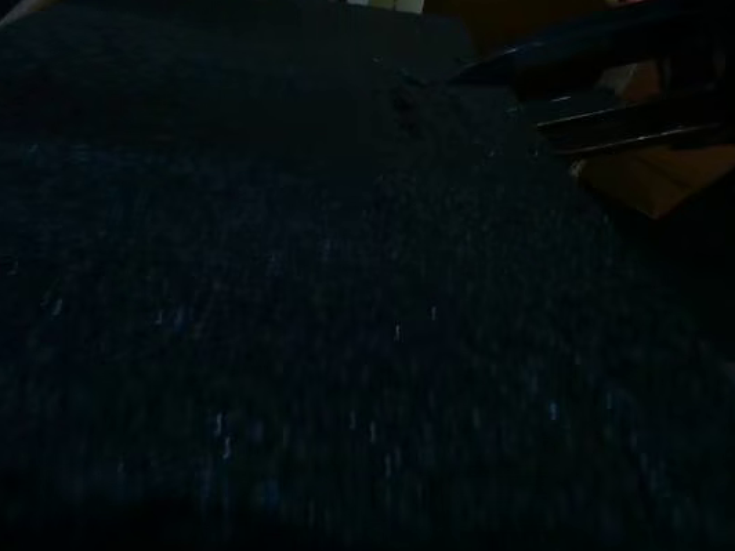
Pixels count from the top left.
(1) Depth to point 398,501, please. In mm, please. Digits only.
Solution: 64
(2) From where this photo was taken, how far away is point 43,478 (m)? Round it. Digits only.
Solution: 0.06
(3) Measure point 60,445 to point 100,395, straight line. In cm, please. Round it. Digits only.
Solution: 1
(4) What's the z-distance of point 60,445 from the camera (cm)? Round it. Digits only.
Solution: 6
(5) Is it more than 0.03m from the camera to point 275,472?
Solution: yep
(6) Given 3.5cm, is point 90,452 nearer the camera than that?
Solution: nope
